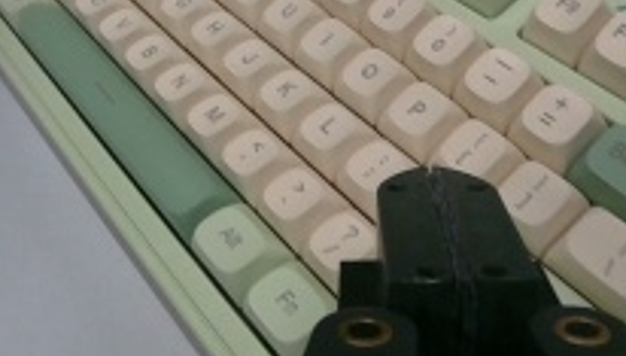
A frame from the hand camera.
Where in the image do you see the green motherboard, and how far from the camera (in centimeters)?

I don't see the green motherboard anywhere in the frame.

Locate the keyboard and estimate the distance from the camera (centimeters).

(338, 74), 18.4 centimetres

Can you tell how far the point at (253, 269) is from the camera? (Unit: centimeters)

~15.7 centimetres.

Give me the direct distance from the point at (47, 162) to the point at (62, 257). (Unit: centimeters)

~4.1 centimetres.

